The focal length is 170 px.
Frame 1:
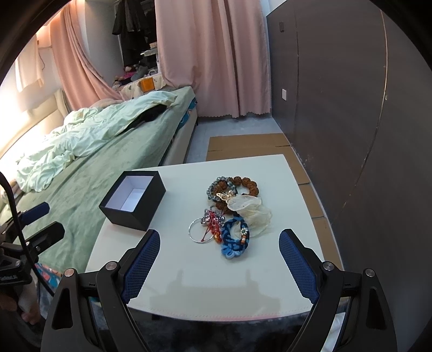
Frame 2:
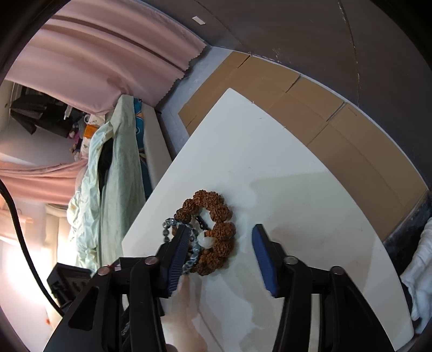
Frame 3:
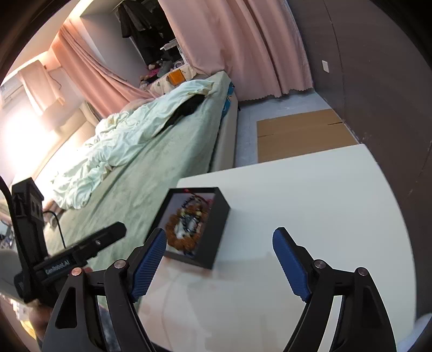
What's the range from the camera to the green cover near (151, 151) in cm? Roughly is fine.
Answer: 62
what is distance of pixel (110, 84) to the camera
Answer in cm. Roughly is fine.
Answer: 143
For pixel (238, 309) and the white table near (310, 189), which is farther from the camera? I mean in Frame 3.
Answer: white table near (310, 189)
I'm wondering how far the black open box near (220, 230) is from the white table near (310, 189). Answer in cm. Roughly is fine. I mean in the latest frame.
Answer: 16
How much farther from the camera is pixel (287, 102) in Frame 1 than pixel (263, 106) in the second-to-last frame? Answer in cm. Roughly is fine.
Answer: 43
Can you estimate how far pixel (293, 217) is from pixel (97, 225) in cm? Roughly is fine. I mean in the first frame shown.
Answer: 43
